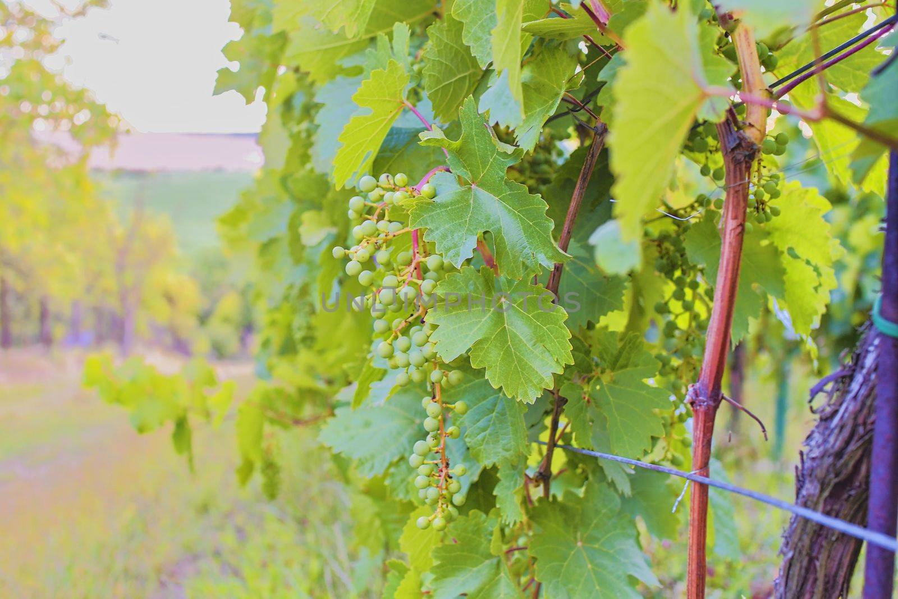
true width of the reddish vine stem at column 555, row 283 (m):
0.006
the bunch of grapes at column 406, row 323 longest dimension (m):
0.206
